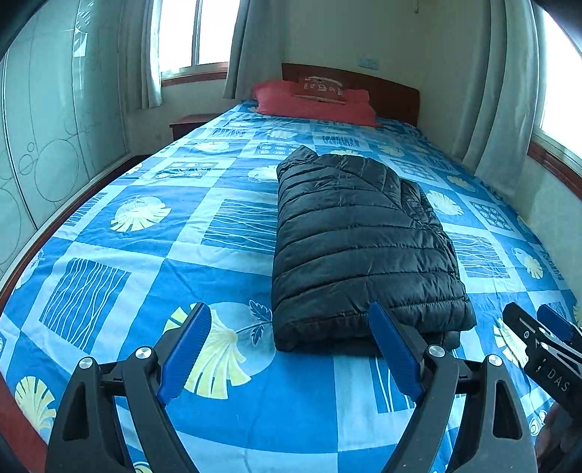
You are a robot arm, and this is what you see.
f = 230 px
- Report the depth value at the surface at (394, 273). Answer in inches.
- Approx. 8.2 in.
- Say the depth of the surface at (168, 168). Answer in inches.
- Approx. 22.3 in.
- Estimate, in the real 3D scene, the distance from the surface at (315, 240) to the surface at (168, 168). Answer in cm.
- Approx. 52.4 cm.
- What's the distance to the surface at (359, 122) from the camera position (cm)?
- Approx. 127.5 cm.
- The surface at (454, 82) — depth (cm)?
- Approx. 91.1 cm.
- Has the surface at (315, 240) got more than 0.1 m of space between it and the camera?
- Yep.
